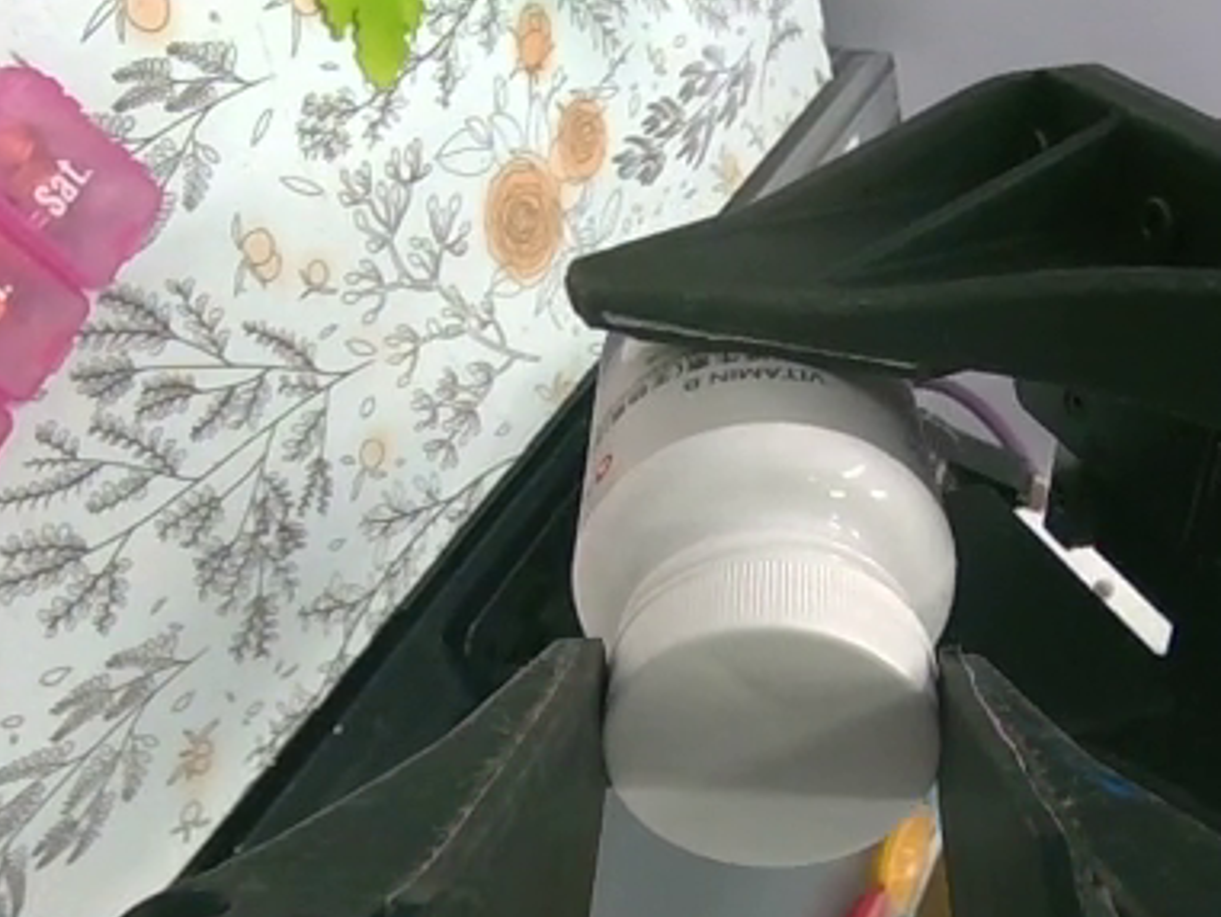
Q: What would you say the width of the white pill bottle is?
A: roughly 0.047 metres
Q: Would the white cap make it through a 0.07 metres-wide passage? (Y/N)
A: Y
